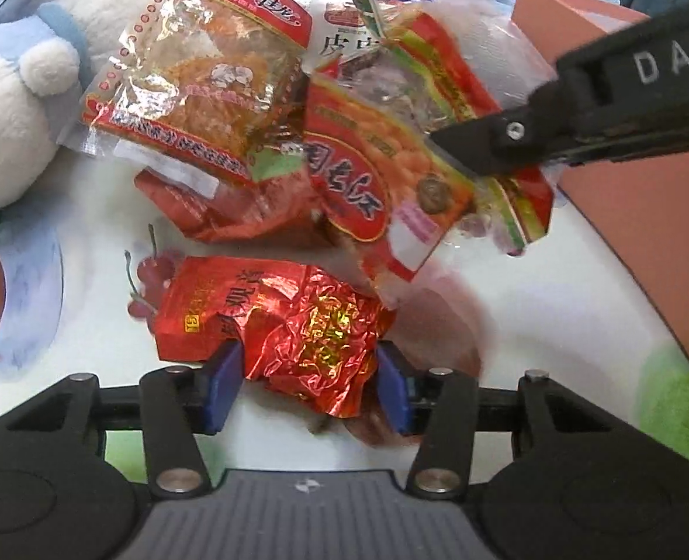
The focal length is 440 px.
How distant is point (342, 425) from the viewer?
0.172m

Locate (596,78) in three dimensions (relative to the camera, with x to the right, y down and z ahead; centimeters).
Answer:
(5.3, -4.0, 7.2)

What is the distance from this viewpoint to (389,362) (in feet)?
0.419

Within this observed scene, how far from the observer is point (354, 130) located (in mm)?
145

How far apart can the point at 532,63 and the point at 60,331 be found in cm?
22.2

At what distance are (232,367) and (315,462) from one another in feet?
0.206

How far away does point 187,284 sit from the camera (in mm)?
176

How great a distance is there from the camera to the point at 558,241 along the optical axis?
0.257m

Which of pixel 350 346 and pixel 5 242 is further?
pixel 5 242

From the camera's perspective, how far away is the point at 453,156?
0.124 m

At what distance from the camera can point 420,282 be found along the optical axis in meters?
0.222

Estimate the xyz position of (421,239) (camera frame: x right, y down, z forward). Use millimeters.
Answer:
(26, -14, 147)

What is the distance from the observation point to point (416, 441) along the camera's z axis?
0.564ft

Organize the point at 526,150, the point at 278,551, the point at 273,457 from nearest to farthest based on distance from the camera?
1. the point at 278,551
2. the point at 526,150
3. the point at 273,457

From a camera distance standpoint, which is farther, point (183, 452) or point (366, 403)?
point (366, 403)

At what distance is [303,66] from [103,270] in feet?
0.572

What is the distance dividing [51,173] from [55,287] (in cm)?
8.6

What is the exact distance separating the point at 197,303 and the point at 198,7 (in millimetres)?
175

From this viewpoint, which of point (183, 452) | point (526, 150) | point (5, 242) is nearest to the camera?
point (183, 452)

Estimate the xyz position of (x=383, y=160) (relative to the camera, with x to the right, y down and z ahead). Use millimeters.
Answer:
(14, -40, 143)

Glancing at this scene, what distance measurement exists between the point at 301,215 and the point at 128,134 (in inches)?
3.60

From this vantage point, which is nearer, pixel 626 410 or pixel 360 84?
pixel 360 84

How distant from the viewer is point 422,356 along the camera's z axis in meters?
0.197
